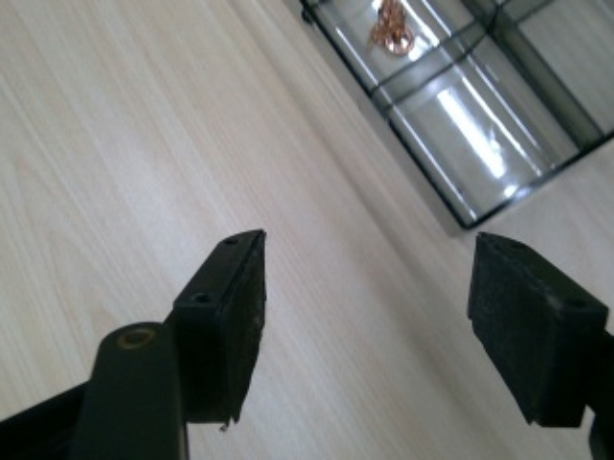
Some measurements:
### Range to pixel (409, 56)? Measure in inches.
Around 7.0 inches

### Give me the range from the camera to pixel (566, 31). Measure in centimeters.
Around 16.5 centimeters

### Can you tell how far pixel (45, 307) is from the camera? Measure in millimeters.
Around 195 millimeters

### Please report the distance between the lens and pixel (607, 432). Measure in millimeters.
Around 61 millimeters

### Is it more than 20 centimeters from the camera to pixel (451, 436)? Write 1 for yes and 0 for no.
0

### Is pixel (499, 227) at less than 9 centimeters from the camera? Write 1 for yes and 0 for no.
0

